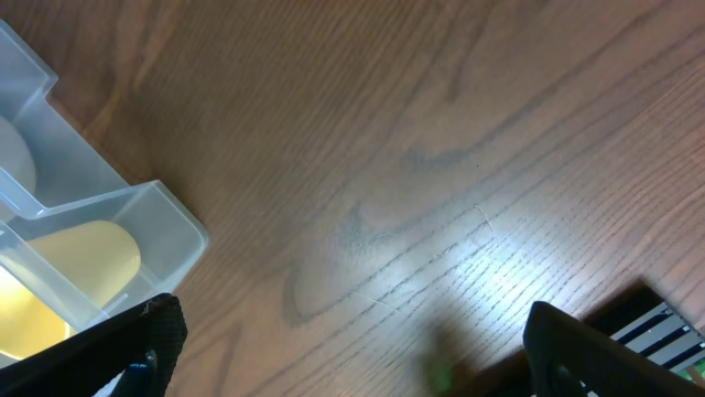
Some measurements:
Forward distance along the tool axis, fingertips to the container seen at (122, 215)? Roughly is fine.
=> About 189 mm.
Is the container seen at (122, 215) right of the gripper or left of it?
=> Left.
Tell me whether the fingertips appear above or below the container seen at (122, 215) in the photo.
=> Below.
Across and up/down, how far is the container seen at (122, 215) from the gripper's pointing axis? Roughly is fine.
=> Left 190 mm; down 65 mm.
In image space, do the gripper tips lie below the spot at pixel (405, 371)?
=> No.
